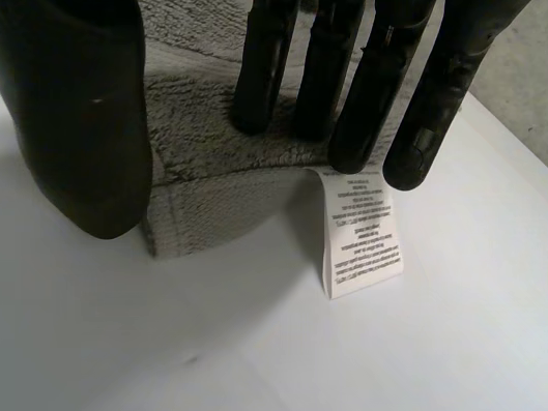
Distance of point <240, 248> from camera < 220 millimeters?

yep

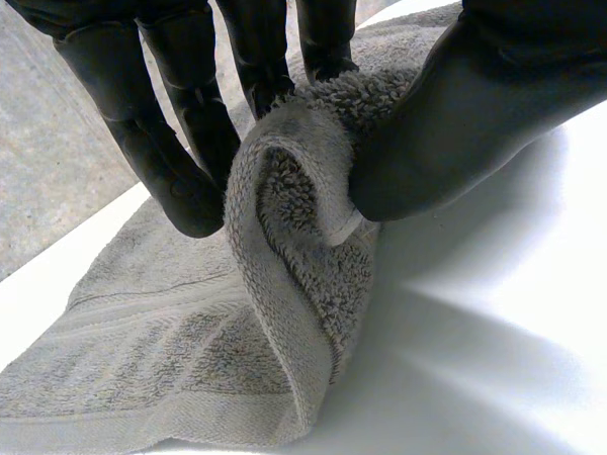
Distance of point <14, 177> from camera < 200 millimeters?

nope

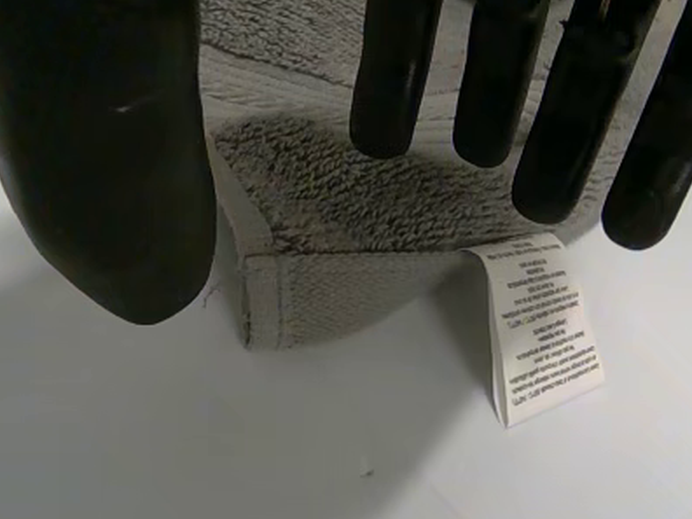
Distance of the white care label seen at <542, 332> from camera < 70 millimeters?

nope

